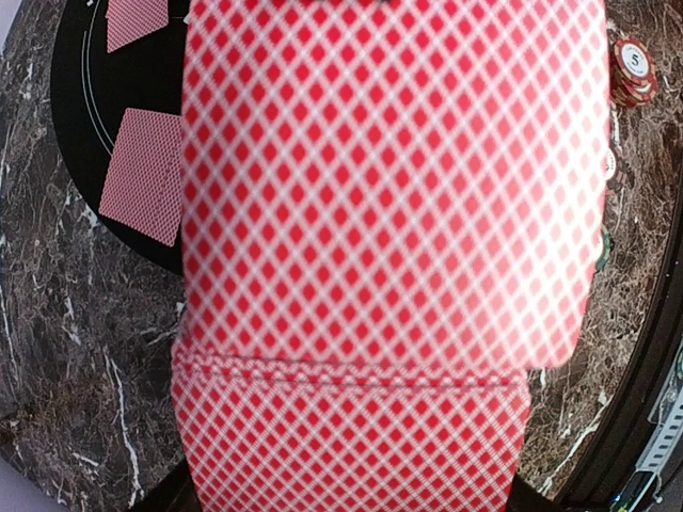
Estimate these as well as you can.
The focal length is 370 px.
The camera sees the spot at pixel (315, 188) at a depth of 48 millimeters.
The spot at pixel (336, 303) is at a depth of 52 millimeters.
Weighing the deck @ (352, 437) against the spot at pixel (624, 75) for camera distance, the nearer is the deck @ (352, 437).
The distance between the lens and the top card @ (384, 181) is 47 millimeters.
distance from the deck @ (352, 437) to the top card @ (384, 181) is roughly 39 millimeters
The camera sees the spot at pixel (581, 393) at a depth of 230 millimeters.
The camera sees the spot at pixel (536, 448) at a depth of 238 millimeters.
